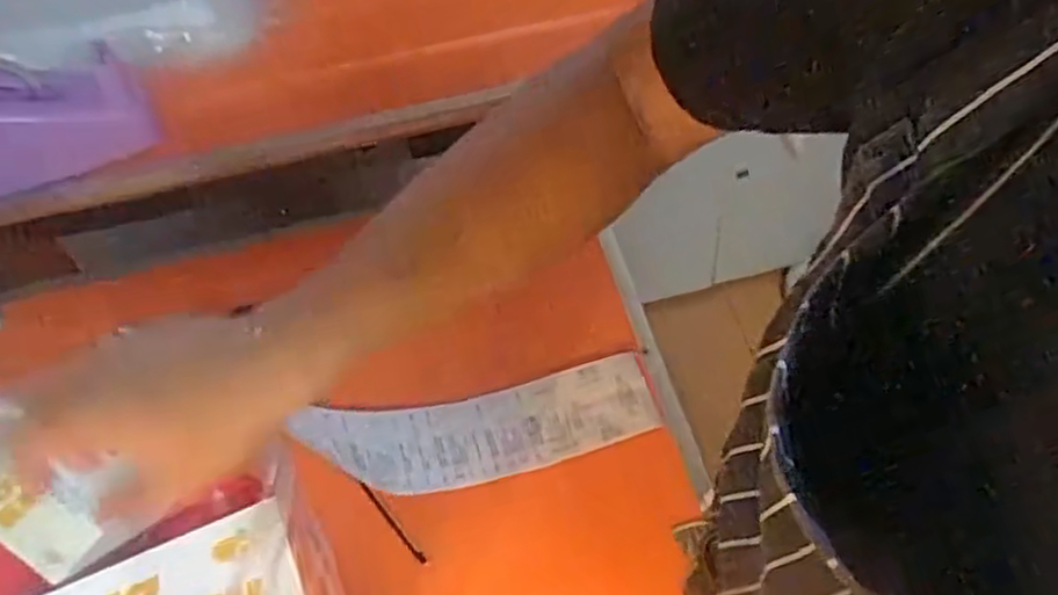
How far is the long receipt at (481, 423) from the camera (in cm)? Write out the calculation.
Opposite edges: (295, 441), (648, 379)
True size ~ 29.6 cm
Size in pixels = sqrt((648 - 295)**2 + (441 - 379)**2) = 358 px
Focal length ~ 840 px
Distance from the camera = focal length * true size / size in pixels = 840 * 29.6 / 358 = 69.5 cm
